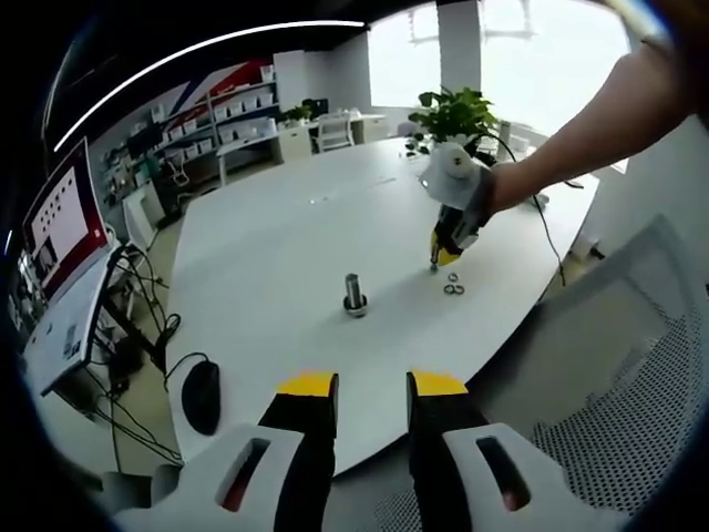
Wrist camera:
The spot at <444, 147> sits 238 millimeters from the camera.
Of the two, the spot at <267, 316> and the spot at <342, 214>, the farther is the spot at <342, 214>.
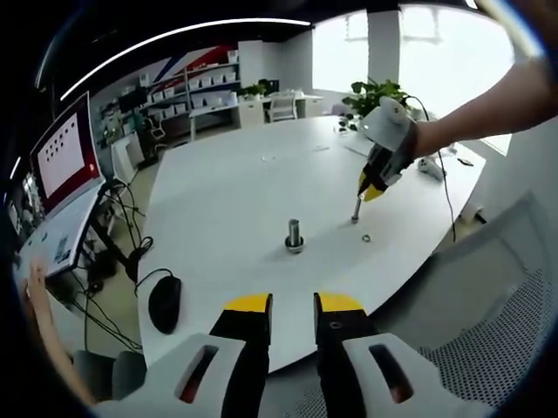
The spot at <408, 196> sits 485 millimeters from the camera.
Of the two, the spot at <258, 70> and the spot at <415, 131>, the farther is the spot at <258, 70>.
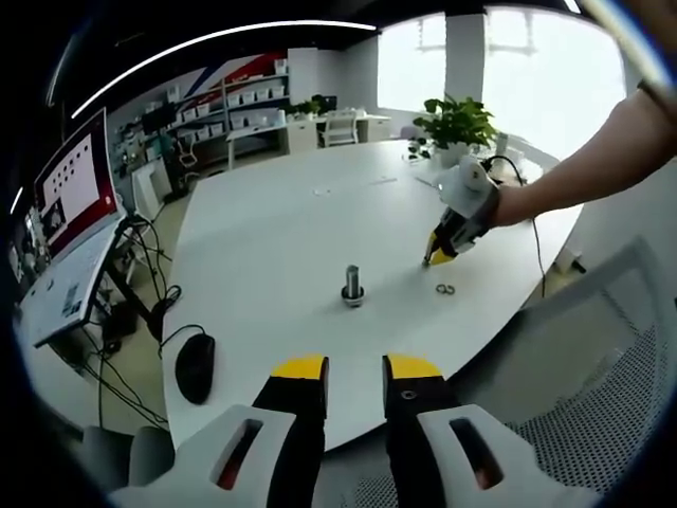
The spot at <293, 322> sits 327 millimeters from the camera.
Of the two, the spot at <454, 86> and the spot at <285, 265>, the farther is the spot at <454, 86>.
